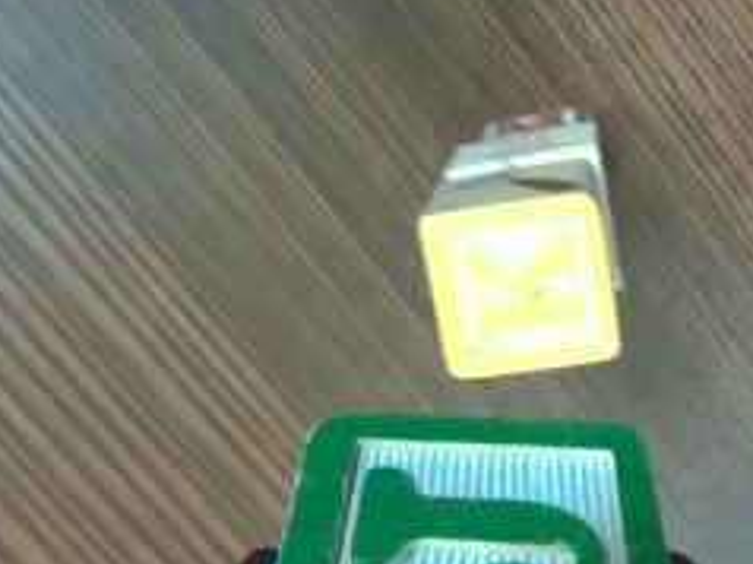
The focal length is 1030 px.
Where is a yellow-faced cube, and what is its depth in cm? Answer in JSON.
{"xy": [517, 242], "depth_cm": 17.3}
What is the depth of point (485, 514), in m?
0.083
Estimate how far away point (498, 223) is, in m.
0.173
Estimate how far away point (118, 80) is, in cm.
26.7
